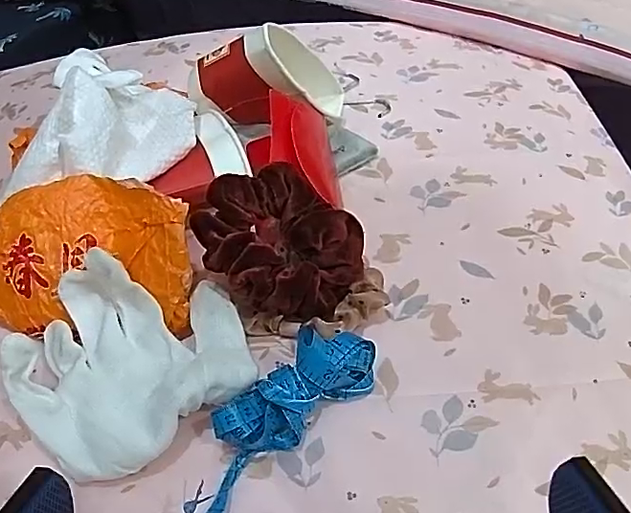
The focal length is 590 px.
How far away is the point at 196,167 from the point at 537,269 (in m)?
0.202

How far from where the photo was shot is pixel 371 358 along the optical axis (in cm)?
26.2

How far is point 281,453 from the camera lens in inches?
9.75

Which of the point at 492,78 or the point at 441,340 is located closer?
the point at 441,340

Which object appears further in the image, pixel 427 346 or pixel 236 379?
pixel 427 346

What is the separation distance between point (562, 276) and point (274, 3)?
43.4 cm

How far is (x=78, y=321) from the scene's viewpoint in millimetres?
284

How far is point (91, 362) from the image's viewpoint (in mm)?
266

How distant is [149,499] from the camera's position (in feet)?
0.767

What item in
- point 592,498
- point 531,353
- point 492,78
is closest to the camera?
point 592,498

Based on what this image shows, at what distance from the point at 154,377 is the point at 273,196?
0.346 feet

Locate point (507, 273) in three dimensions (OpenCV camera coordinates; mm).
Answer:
(105, 8, 312)

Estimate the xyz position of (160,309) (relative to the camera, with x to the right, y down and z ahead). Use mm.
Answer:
(-75, 25, 277)

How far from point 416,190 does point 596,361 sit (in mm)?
153

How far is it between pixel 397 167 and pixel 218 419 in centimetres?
21.3

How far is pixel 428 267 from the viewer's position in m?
0.317

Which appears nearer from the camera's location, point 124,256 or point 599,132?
point 124,256

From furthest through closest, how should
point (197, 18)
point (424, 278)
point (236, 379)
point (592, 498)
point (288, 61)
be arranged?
1. point (197, 18)
2. point (288, 61)
3. point (424, 278)
4. point (236, 379)
5. point (592, 498)

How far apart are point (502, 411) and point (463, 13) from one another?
1.261 feet

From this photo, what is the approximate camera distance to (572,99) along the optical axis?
0.441 meters

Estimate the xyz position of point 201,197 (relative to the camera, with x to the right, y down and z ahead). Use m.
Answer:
(-0.063, -0.033, 0.324)

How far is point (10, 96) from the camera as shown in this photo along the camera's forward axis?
20.15 inches

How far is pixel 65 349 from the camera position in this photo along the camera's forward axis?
0.273 meters
